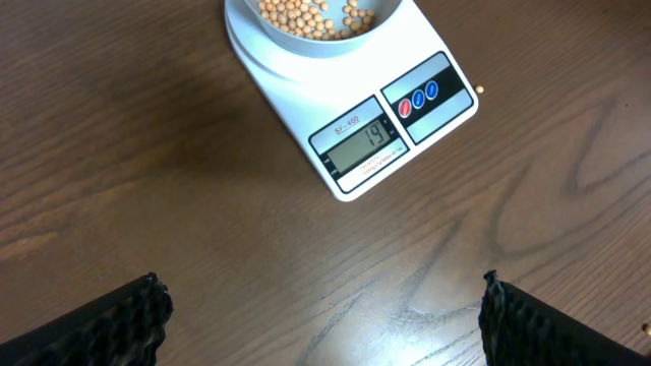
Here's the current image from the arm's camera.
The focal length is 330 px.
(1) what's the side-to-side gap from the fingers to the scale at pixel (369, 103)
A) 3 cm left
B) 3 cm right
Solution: B
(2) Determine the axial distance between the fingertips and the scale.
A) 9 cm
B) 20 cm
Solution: B
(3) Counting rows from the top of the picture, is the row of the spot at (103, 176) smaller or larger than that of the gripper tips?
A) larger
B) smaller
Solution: B
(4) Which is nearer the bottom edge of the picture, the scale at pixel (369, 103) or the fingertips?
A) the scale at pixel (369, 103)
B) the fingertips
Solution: B
